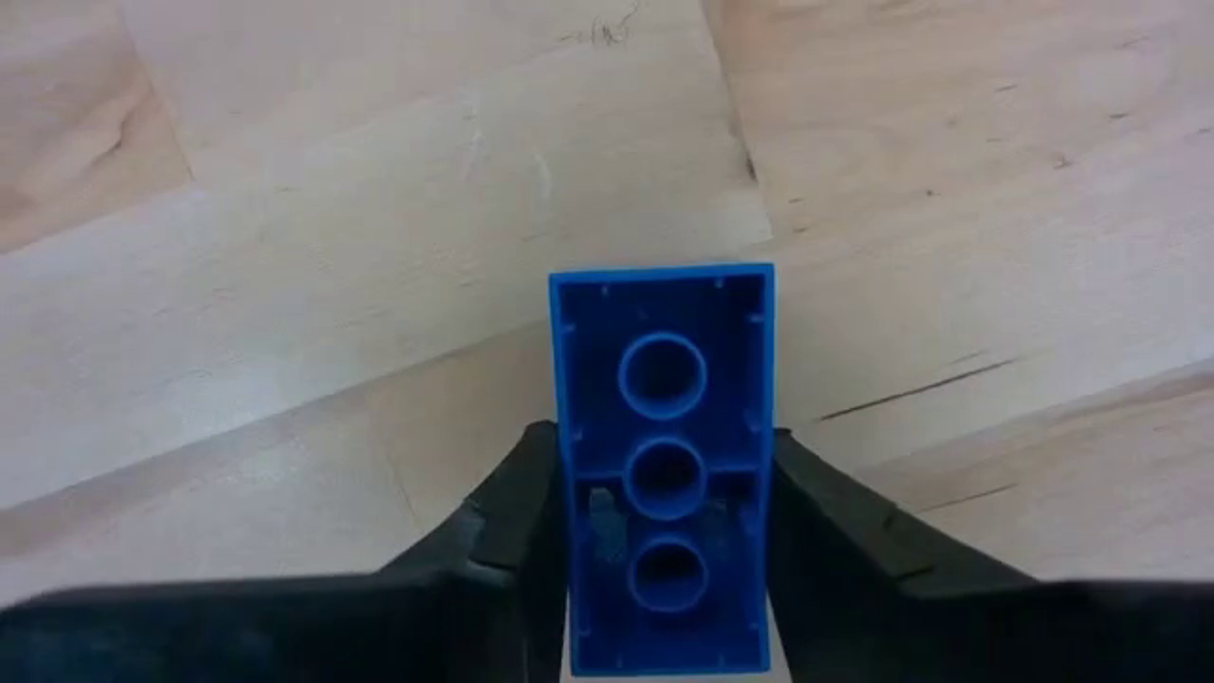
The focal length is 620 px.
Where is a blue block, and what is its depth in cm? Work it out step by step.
Pixel: (664, 331)
Edges: (566, 473), (769, 467)
Span in the image = √((769 - 566)² + (473 - 467)²) = 203 px
Real span ≈ 2.9 cm
Distance = focal length × real span / span in the image = 620 × 2.9 / 203 = 8.9 cm
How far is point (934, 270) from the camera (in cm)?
10.7
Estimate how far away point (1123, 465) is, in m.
0.11
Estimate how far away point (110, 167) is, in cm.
10.8
